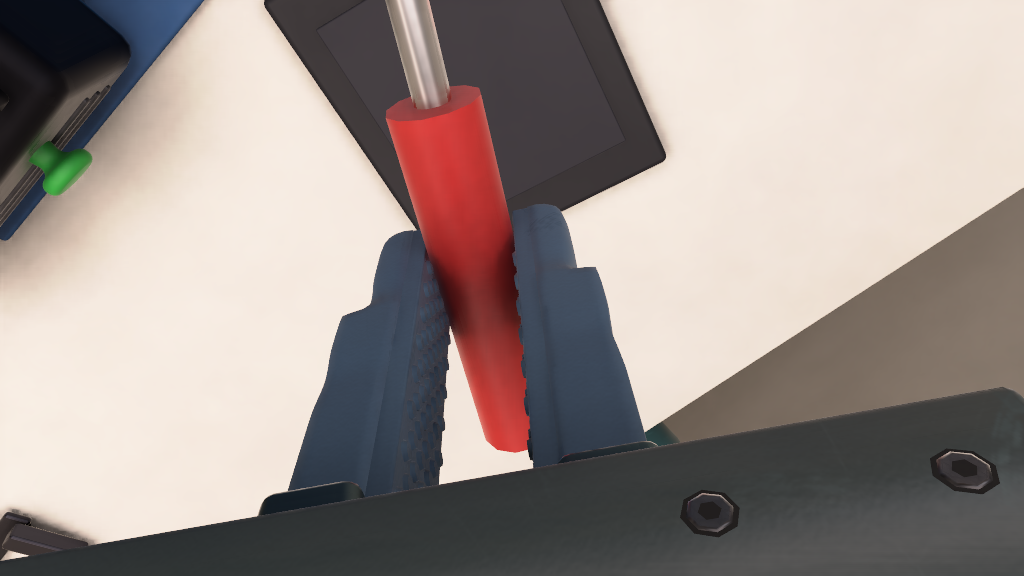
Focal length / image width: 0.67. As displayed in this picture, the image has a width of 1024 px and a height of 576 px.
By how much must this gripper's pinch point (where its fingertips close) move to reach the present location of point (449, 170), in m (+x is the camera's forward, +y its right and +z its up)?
(-0.030, -0.004, 0.014)

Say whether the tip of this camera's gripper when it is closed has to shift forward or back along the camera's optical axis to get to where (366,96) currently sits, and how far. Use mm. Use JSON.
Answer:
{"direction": "forward", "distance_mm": 117}

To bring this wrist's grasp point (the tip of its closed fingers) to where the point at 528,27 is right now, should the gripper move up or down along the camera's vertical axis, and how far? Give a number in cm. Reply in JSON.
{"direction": "up", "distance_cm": 9.0}

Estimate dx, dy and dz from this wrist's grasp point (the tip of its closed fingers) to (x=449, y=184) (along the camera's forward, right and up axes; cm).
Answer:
(-2.8, -0.4, 1.2)

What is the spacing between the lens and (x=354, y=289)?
0.324 m

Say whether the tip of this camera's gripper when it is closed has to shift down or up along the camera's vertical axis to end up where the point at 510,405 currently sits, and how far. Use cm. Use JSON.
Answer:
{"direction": "down", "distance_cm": 3.2}

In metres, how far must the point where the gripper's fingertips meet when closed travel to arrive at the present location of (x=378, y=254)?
0.171

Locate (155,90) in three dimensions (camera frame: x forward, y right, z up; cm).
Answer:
(27.3, -14.0, 7.8)

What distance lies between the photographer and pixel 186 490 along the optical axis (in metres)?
0.389

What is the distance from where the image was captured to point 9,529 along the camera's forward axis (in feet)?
1.289

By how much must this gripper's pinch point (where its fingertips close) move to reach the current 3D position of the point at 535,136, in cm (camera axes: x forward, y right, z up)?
(12.8, 1.6, 5.5)

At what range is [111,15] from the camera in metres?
0.254

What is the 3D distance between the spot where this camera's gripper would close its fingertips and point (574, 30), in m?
0.143

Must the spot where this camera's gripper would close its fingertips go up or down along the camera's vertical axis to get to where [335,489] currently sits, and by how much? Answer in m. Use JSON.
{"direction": "down", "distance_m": 0.031}

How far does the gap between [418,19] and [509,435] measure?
9.0 centimetres

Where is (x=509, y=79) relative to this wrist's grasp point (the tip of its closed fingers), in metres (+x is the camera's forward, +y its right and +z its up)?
(0.115, 0.006, 0.074)

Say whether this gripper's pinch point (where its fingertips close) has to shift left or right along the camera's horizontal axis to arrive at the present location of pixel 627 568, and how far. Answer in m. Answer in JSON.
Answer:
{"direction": "right", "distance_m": 0.016}

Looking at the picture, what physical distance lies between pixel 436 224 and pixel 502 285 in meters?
0.018

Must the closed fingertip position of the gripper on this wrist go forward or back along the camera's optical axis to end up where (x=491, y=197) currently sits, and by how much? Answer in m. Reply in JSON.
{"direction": "back", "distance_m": 0.024}
